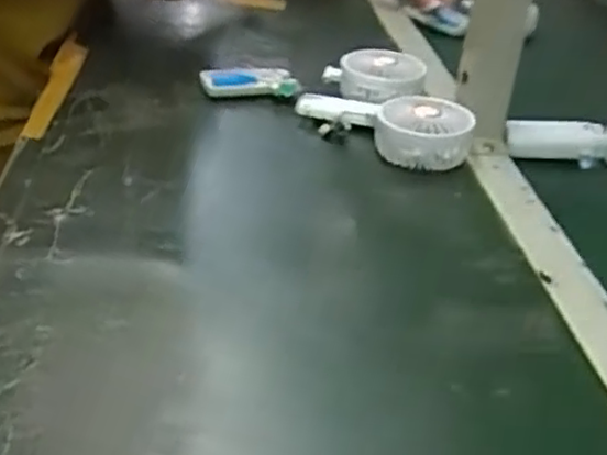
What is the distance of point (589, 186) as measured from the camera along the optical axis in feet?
2.621

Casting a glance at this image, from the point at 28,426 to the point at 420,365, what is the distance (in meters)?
0.221

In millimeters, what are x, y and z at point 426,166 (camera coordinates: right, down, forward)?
(110, -55, 695)

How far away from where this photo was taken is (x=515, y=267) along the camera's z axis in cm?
55.9

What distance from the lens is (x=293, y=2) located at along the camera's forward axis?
1222 millimetres

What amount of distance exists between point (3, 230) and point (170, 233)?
117mm

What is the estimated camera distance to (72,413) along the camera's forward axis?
420mm

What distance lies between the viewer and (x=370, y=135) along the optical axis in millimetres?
745

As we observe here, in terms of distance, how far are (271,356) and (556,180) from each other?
1.409ft

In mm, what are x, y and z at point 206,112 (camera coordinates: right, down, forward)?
(-100, -118, 805)

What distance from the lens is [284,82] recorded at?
2.701 ft

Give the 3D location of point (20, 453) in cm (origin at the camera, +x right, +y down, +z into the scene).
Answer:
(-14.2, 11.3, 39.7)

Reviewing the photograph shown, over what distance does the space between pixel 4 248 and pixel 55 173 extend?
0.114 m

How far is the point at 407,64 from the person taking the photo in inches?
31.38

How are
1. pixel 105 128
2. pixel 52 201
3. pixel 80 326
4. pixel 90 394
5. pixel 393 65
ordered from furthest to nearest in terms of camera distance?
1. pixel 393 65
2. pixel 105 128
3. pixel 52 201
4. pixel 80 326
5. pixel 90 394

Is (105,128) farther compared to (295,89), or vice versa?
(295,89)

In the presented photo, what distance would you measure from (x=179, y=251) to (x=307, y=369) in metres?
0.140

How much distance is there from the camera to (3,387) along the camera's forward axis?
436mm

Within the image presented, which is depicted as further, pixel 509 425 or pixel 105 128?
pixel 105 128

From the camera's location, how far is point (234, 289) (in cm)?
55.9

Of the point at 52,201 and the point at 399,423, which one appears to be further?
the point at 52,201

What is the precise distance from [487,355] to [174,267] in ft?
0.737

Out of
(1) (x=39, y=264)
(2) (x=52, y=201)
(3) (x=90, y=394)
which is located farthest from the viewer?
(2) (x=52, y=201)
